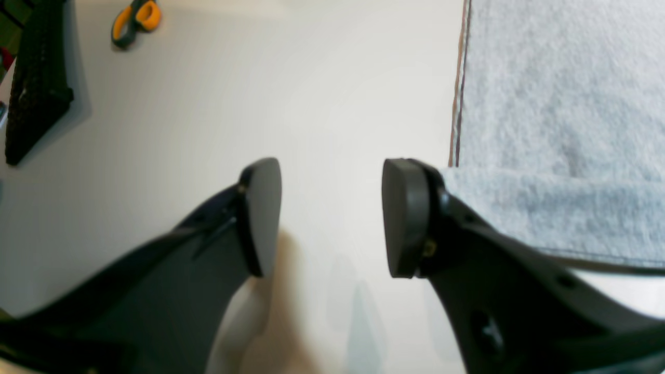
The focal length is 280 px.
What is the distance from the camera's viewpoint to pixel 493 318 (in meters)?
0.067

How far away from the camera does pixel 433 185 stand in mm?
87

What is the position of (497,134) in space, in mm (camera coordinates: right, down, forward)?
(109, -38, 192)

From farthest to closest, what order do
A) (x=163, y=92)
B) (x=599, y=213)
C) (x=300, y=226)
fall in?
1. (x=163, y=92)
2. (x=300, y=226)
3. (x=599, y=213)

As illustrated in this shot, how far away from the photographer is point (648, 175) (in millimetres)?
155

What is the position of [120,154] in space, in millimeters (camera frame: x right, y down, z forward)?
(-237, -39, 305)

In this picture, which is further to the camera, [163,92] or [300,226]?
[163,92]

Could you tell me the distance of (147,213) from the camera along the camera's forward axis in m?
0.264

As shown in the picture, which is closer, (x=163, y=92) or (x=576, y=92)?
(x=576, y=92)

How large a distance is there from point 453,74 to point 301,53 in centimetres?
15.1

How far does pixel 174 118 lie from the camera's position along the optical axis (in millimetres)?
304

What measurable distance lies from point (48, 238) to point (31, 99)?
0.579 feet

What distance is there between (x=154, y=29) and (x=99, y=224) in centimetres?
27.7

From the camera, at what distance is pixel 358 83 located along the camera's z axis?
0.248 m

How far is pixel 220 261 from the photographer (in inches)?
3.17

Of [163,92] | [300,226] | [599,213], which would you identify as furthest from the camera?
[163,92]

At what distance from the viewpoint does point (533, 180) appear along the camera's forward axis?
17.2 centimetres

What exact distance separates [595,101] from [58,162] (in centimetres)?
52.1

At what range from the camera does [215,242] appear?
0.254 feet

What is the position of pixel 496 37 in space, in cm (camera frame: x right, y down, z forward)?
(12.5, -12.0, 22.0)

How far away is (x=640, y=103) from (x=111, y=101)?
0.502 metres

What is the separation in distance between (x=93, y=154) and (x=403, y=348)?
1.235 ft

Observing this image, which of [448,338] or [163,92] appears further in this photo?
[163,92]
